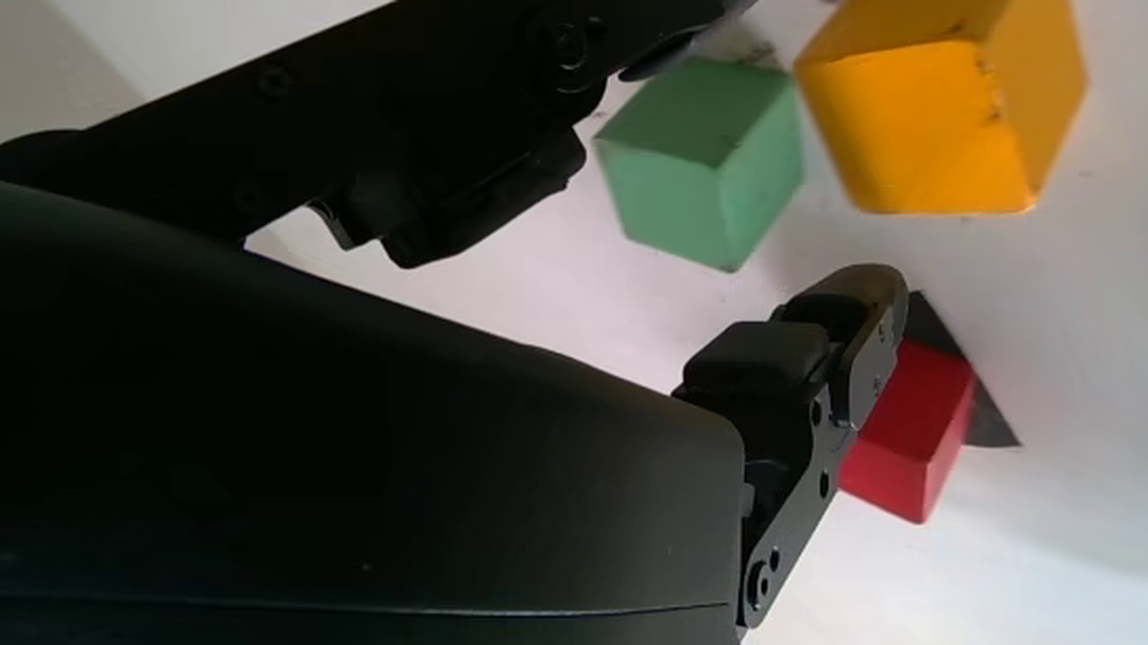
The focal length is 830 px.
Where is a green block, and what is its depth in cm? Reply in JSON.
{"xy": [703, 154], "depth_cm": 24.2}
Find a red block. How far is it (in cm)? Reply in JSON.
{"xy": [898, 465], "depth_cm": 28.8}
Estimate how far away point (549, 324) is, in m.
0.479
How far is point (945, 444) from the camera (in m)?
0.293
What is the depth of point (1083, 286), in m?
0.252
